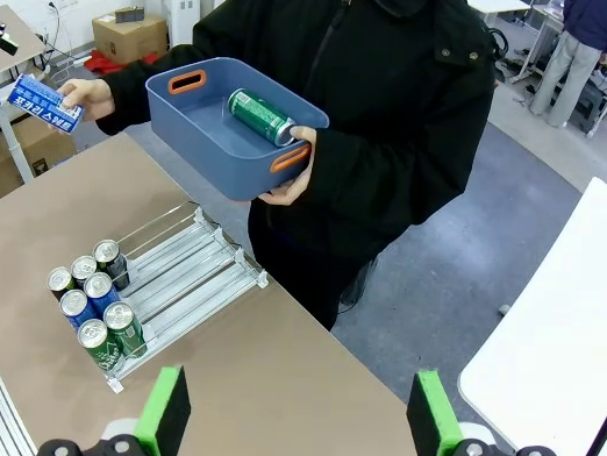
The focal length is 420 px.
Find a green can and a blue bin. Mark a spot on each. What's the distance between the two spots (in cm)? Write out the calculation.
Green can: at (261, 115), depth ≈ 68.0 cm
Blue bin: at (201, 136), depth ≈ 58.4 cm
Offset across the image ≈ 10.2 cm
Depth offset = 68.0 - 58.4 = 9.6 cm
Total distance = √(offset across the image² + depth offset²) = √(10.2² + 9.6²) = 14.0 cm
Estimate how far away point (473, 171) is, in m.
2.542
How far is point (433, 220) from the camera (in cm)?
223.7
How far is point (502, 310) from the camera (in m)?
1.926
